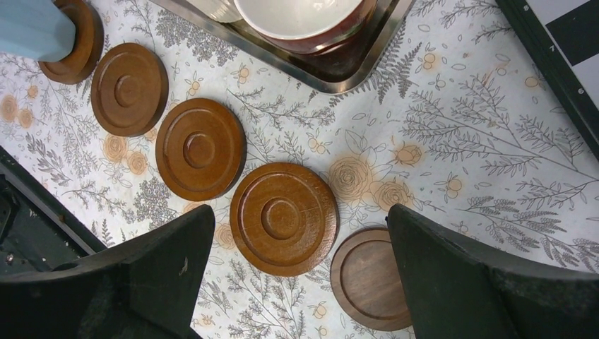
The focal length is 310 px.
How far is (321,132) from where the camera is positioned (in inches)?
11.39

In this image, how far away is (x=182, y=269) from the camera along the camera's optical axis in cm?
11.0

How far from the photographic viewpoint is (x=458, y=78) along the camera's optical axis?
0.252 m

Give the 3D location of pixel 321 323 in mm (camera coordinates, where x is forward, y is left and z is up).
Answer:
(289, -18, -143)

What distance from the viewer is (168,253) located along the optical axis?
0.324 ft

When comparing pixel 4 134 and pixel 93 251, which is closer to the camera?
pixel 93 251

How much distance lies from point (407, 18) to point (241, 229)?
249mm

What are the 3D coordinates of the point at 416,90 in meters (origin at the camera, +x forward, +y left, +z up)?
(0.262, -0.098, 0.072)

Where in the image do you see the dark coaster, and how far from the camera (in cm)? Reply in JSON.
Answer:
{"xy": [367, 279], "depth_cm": 27.0}

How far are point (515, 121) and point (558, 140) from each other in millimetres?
33

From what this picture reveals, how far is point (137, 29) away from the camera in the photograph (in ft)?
1.188

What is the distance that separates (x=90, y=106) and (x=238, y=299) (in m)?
0.307

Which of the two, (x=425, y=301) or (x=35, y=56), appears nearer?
(x=425, y=301)

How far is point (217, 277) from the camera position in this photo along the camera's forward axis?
32.6cm

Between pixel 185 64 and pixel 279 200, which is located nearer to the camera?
pixel 279 200

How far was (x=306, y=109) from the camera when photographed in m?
0.294

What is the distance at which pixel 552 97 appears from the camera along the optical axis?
231 mm

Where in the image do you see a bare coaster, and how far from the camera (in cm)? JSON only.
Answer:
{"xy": [284, 217], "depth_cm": 29.5}
